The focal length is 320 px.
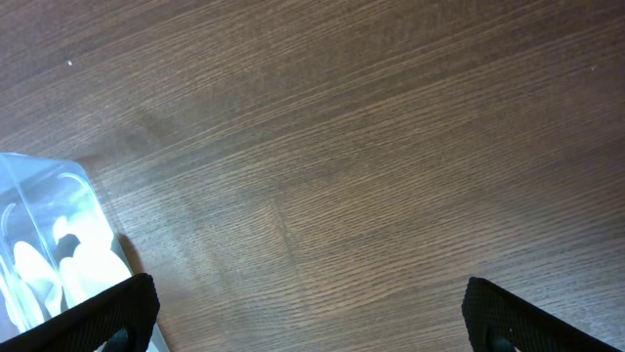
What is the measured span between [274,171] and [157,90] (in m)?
0.123

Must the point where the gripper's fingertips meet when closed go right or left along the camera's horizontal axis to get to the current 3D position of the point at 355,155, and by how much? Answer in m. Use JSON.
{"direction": "right", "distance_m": 0.035}

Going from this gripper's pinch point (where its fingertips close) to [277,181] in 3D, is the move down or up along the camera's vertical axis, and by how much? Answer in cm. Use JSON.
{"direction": "up", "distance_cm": 3.0}

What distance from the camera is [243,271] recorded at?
0.255 metres

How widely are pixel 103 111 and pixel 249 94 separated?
0.134 metres

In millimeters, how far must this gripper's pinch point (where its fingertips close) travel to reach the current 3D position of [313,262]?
155

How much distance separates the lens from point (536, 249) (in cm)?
22.3

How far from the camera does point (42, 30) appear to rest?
0.930 ft

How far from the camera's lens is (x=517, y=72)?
8.87 inches

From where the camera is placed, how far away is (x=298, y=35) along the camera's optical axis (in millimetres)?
249

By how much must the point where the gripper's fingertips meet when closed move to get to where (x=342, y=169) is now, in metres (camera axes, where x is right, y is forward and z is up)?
(0.025, 0.149, 0.039)

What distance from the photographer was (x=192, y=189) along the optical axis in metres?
0.261

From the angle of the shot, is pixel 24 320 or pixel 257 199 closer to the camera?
pixel 257 199

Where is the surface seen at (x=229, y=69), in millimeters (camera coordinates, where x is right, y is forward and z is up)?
(-66, 257, 85)

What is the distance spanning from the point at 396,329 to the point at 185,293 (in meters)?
0.172

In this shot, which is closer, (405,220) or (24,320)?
(405,220)

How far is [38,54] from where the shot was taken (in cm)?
28.4

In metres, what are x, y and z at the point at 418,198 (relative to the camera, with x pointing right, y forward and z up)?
(0.081, 0.235, -0.017)

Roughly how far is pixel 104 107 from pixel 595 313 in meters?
0.411

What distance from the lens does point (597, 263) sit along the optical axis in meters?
0.217

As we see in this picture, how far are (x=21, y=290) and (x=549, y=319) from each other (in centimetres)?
37.6

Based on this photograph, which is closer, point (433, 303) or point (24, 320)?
point (433, 303)

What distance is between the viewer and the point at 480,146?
0.229 meters

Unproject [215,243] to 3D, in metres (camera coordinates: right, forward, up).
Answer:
(-0.077, 0.258, -0.056)

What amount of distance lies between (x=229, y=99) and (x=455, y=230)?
20.1 centimetres
